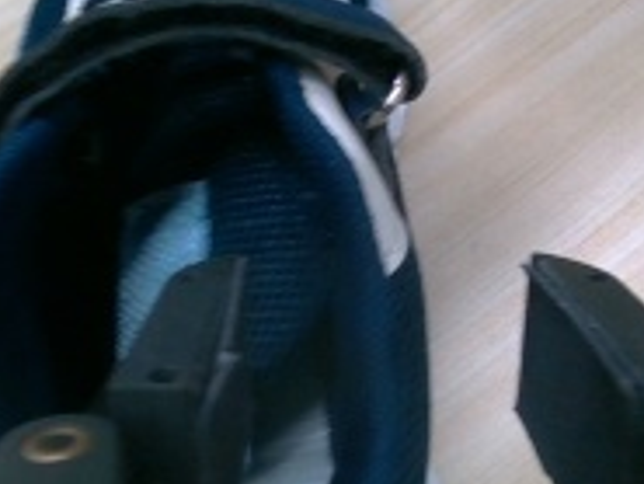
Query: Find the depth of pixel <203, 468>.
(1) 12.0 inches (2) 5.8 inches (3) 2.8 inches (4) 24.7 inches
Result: 3
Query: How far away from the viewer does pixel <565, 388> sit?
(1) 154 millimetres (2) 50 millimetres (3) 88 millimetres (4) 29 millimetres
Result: 3
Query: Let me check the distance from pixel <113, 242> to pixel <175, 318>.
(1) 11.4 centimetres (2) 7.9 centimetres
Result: 2
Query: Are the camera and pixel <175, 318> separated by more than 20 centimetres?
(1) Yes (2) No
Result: 2
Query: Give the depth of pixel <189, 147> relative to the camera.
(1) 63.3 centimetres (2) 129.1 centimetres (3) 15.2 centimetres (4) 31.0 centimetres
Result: 3
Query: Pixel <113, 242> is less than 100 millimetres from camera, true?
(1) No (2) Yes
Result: 1
